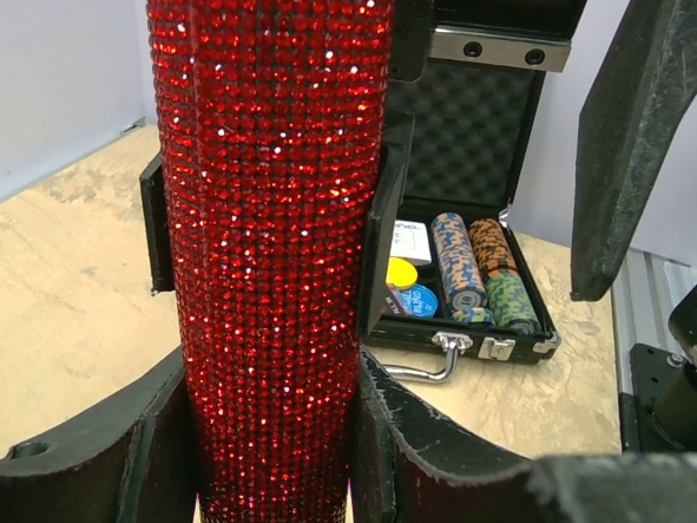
Given 200 mm, is the red microphone at <267, 217> nearer the camera than that? (Y/N)
Y
Give the depth of the spot at pixel <616, 424> relative to the camera. [millimetres]
461 mm
Say which is more distant from the camera: the spot at pixel <178, 161> or the spot at pixel <94, 477>.
The spot at pixel <178, 161>
